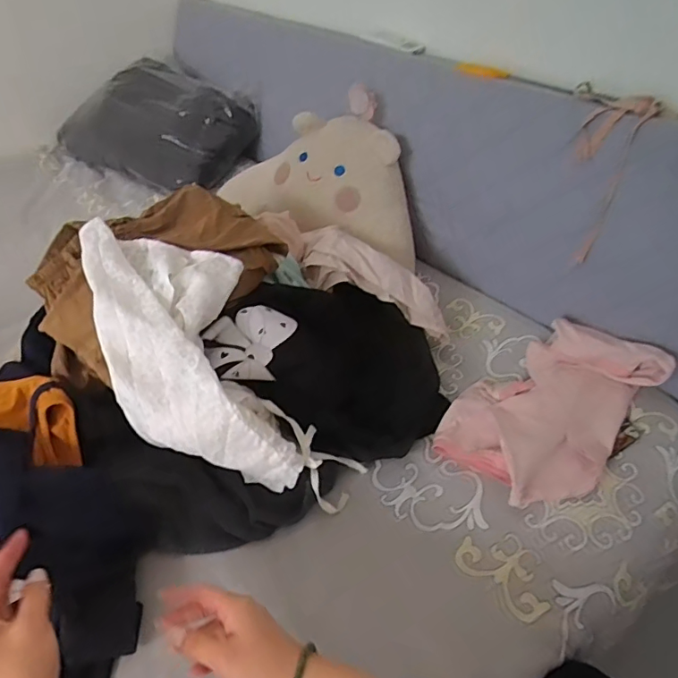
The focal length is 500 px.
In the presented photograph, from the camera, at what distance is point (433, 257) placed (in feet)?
3.049

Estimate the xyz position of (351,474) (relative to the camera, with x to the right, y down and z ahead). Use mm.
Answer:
(17, 176, 650)

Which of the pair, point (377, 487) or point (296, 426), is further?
point (377, 487)

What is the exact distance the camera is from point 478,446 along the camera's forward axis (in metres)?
0.672

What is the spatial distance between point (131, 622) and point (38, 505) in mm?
156

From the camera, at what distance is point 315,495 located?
1.974 ft

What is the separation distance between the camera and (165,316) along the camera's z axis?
1.786ft

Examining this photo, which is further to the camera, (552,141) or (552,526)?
(552,141)

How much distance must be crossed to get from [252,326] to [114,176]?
0.843 m

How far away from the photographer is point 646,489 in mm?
625

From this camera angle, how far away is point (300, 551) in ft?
1.918

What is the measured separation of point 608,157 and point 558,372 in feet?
0.998

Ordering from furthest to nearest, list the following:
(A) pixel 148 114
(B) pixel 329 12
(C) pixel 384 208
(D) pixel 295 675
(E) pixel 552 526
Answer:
(B) pixel 329 12 → (A) pixel 148 114 → (C) pixel 384 208 → (E) pixel 552 526 → (D) pixel 295 675

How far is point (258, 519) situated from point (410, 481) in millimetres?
196

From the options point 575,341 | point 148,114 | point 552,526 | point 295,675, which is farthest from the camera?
point 148,114

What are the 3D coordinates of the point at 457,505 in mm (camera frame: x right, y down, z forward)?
(146, 205, 616)

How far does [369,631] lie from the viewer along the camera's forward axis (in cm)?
51.9

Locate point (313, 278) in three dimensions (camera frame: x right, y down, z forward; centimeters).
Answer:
(-3.9, -9.2, 75.9)

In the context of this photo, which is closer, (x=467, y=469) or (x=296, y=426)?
(x=296, y=426)

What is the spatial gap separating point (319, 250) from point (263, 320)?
0.648ft

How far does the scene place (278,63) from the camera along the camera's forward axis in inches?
43.06

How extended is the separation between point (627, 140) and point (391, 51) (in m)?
0.495

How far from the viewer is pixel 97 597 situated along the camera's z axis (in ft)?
1.625
